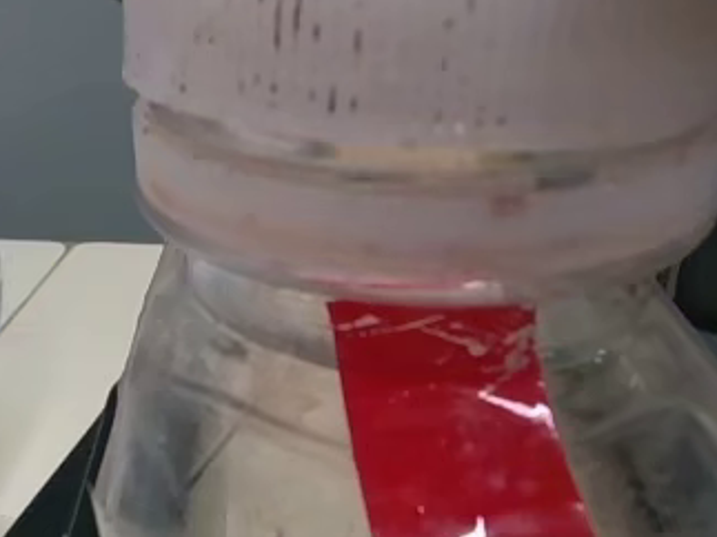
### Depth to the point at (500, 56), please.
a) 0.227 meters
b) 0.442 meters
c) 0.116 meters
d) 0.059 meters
d)

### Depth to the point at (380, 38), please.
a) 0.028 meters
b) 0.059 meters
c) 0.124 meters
b)

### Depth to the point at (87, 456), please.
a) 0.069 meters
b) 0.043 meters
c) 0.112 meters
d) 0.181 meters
a)

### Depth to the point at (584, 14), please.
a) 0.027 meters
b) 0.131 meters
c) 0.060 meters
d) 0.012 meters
c)

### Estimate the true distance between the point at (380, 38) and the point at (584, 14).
0.014 meters

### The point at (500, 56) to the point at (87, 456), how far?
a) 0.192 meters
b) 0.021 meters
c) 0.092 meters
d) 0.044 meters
d)

